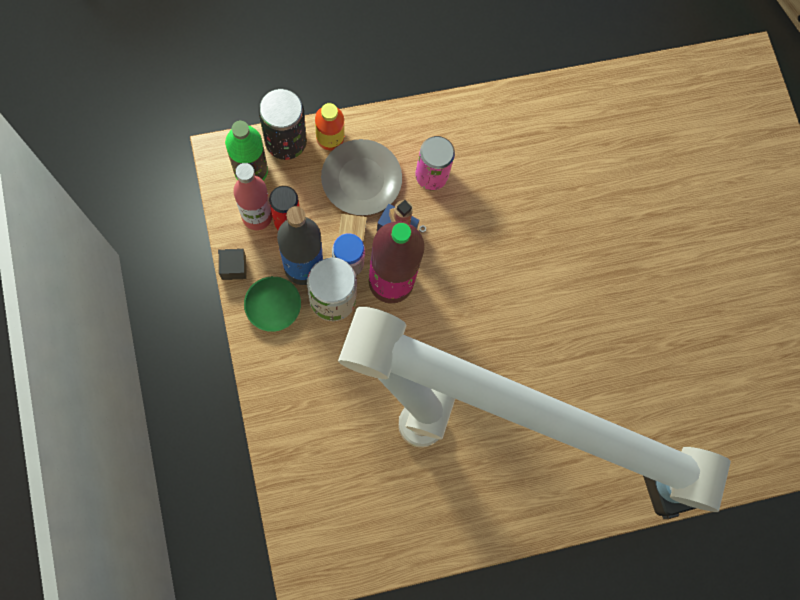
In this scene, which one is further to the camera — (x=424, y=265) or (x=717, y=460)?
(x=424, y=265)

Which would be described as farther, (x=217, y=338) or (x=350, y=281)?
(x=217, y=338)

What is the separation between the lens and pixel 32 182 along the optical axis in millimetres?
1695

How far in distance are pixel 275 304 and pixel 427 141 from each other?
1.380ft

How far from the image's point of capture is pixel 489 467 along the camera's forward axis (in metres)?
1.686

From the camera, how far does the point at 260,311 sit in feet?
5.660

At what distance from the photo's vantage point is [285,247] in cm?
155.6

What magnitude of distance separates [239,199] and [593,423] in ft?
2.555

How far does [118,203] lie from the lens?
2.448 m

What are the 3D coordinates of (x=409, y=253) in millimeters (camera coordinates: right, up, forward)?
(16, 77, 1499)

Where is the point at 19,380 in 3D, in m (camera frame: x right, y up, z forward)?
(-0.596, -0.126, 1.425)

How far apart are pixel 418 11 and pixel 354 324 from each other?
5.799ft

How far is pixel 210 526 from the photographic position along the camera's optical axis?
2.265m

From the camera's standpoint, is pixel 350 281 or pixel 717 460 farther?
pixel 350 281

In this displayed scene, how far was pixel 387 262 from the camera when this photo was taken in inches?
59.59

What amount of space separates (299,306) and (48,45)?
53.47 inches

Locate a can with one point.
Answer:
[434, 162]

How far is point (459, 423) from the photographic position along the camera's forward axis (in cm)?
170.2
